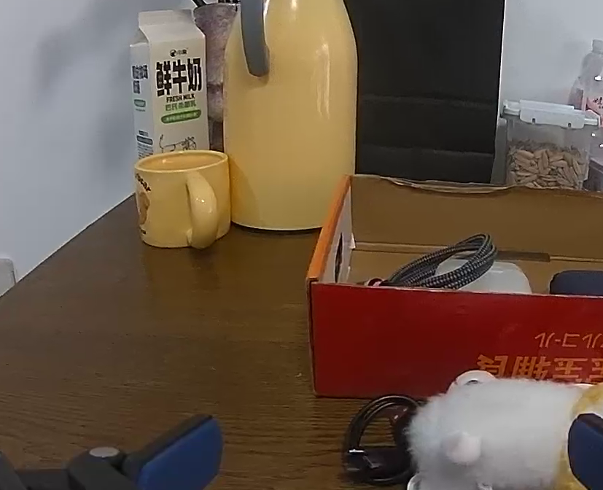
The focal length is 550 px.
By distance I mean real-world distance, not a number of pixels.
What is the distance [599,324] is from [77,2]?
834 millimetres

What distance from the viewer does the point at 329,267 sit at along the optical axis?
0.326 m

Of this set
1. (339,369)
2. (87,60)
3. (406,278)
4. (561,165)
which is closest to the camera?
(339,369)

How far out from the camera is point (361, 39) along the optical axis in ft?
2.030

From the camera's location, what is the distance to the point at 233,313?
0.394m

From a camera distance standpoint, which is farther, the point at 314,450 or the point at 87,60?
the point at 87,60

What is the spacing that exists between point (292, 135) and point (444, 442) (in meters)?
0.378

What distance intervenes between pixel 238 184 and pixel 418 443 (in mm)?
387

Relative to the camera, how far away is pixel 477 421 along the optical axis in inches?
7.56

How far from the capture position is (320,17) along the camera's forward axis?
1.631ft

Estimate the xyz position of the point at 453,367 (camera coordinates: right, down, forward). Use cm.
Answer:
(7.9, 6.4, 27.3)

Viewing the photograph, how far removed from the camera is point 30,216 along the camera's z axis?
0.892m

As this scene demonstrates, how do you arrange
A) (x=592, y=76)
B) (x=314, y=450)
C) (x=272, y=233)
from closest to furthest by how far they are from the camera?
1. (x=314, y=450)
2. (x=272, y=233)
3. (x=592, y=76)

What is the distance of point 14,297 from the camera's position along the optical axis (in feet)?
1.414

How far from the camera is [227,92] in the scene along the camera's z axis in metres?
0.533

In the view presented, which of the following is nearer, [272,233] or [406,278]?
[406,278]

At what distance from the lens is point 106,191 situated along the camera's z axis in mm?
852

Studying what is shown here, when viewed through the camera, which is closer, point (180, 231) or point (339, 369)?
point (339, 369)

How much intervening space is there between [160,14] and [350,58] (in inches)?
9.58

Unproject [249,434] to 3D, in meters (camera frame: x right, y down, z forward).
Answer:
(-0.029, 0.097, 0.270)

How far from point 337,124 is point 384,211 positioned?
0.114m

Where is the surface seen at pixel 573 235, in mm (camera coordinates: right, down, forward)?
(249, -11, 458)

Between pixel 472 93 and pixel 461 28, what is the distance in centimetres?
8.1
